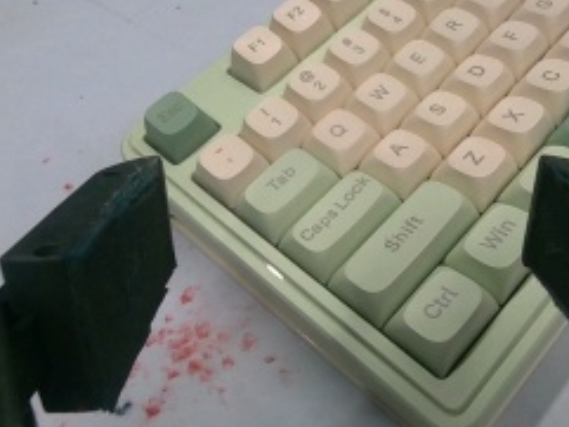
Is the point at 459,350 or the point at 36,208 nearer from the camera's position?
the point at 459,350

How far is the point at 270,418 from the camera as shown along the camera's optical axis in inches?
5.48

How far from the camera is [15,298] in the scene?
77 mm

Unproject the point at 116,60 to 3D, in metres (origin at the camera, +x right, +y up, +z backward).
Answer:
(-0.082, 0.076, -0.261)

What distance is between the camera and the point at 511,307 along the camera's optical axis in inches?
4.59

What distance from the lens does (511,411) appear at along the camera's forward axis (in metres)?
0.123

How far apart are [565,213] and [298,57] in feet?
0.383

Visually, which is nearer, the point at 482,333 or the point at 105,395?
the point at 105,395

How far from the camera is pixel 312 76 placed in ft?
0.533

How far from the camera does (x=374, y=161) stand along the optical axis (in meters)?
0.142

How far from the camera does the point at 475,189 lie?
0.130m

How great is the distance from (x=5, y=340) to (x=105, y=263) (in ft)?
0.057

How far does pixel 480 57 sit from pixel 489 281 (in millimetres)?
76

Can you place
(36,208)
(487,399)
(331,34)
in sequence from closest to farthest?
(487,399)
(331,34)
(36,208)

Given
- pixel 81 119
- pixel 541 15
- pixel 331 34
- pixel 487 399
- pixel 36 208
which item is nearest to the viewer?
pixel 487 399

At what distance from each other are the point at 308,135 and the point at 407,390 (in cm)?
7.9

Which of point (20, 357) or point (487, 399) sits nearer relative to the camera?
point (20, 357)

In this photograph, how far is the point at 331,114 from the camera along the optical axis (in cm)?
15.5

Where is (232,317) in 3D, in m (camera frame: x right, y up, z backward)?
(-0.016, -0.032, -0.161)

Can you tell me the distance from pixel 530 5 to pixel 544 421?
12.7 centimetres

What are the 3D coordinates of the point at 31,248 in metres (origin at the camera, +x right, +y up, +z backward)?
(-0.036, -0.005, -0.077)

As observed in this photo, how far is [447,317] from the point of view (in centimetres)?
11.3

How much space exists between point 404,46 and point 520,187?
0.064m
